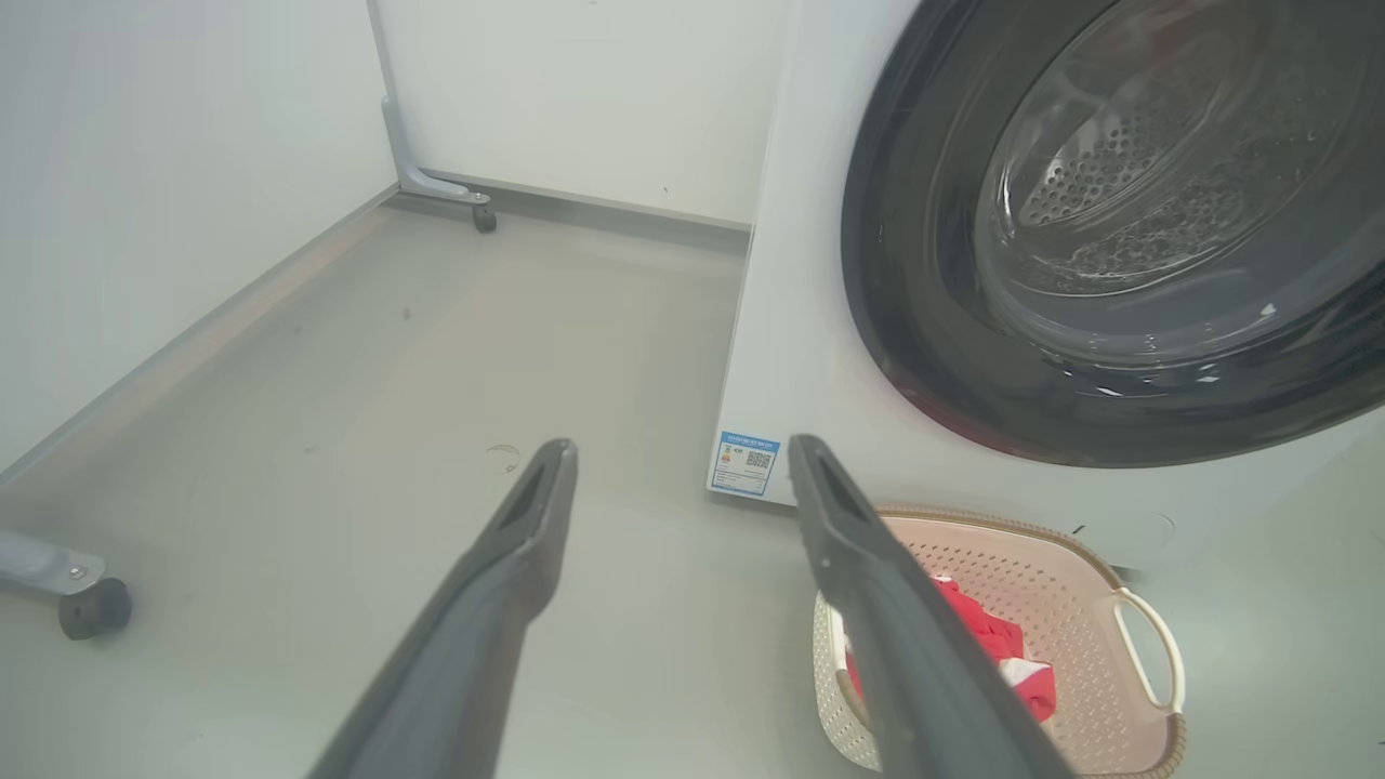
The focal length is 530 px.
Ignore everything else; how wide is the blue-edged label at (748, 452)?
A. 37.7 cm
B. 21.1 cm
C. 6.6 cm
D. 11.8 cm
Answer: C
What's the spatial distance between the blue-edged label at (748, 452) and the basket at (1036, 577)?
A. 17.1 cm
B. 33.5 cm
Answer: B
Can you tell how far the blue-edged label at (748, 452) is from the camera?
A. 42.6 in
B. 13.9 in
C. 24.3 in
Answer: C
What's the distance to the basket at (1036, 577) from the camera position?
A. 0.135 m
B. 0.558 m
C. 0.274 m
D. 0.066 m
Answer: B
